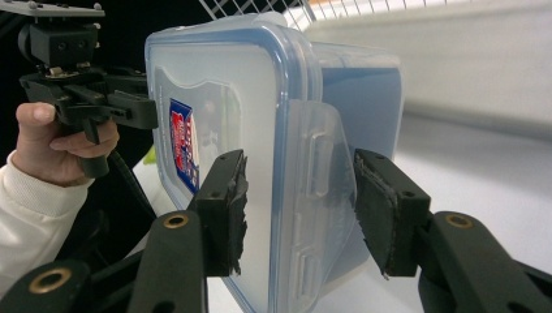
Along the viewing direction, how far away is point (22, 215)? No need to be exact.

30 cm.

Along the viewing direction, how far away is point (499, 217)? No need to be exact.

19 cm.

Along the viewing direction, how far away is point (440, 239)? No need to be exact.

6 cm.

Along the viewing direction, how far away is point (512, 72)? No need to be exact.

23 cm.

Along the viewing direction, how far away is point (357, 181)? No need to be exact.

10 cm.

Along the viewing direction, how far away is point (392, 200)? No need to be exact.

8 cm.

How far into the scene is point (224, 127), counting from the camera? No need to be exact.

14 cm, roughly.

